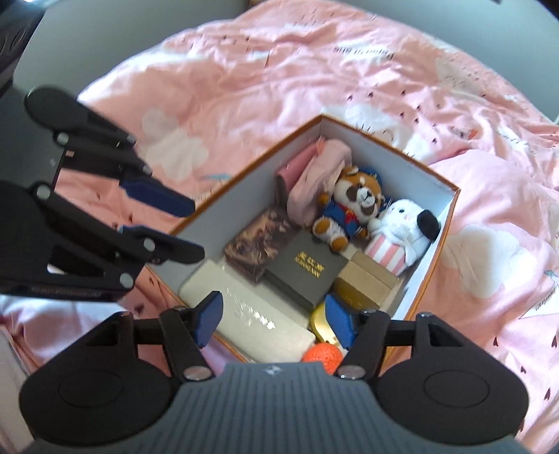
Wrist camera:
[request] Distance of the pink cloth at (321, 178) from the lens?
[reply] 31.6 cm.
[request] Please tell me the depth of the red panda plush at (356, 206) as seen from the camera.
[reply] 32.2 cm.
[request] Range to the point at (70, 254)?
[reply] 8.6 cm.
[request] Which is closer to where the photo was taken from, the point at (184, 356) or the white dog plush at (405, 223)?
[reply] The point at (184, 356).
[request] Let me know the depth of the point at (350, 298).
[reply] 27.8 cm.
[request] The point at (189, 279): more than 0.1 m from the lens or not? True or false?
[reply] True.
